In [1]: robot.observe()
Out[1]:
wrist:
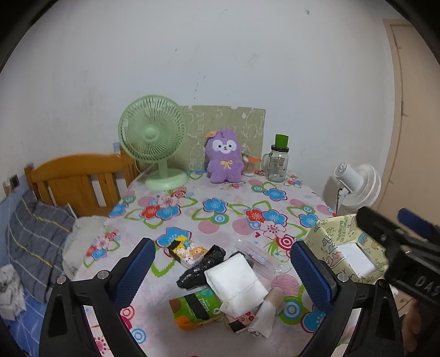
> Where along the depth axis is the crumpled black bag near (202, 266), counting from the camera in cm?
25.6
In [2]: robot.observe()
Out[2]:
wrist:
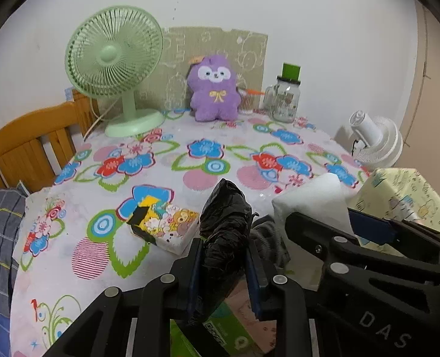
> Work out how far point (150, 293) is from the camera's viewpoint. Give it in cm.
6.0
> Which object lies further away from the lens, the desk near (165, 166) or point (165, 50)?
point (165, 50)
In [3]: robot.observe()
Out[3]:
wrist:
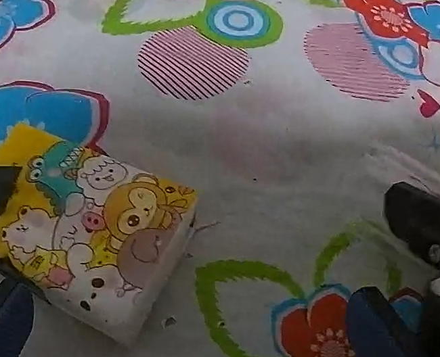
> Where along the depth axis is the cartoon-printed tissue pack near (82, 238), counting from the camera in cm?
11.7
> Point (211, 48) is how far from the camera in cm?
20.4
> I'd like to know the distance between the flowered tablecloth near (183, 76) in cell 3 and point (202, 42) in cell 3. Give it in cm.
2.9
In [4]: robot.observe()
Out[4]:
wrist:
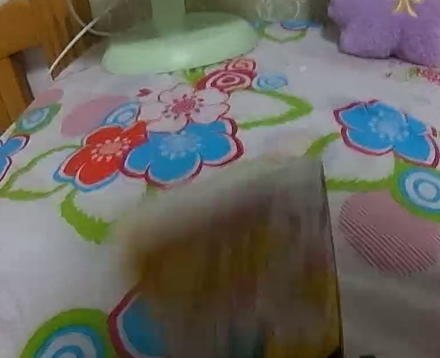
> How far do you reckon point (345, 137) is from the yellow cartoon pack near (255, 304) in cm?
16.4
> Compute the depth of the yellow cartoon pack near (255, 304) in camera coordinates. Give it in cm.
8.4
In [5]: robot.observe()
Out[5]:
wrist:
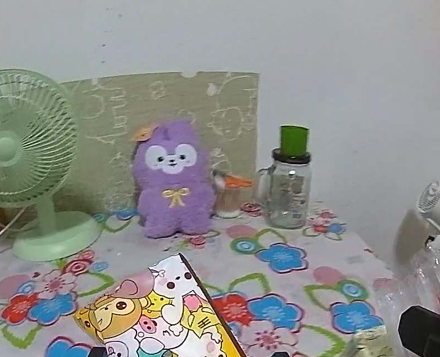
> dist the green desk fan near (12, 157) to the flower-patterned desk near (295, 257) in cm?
45.4
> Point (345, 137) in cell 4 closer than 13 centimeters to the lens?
no
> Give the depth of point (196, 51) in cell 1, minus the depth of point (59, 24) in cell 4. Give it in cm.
7.0
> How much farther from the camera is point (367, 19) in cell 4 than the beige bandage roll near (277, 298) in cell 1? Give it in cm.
9.1
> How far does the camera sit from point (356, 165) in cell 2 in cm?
37.5
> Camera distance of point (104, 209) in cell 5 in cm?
70.3
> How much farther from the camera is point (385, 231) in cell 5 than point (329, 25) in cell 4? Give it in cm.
42.2
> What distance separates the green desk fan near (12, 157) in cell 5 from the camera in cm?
41.1
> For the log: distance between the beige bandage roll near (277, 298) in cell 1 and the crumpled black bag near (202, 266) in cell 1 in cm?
13.5
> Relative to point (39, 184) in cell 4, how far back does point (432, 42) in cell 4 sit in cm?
10.1
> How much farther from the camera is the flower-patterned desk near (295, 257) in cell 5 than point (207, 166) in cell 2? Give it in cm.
21.7
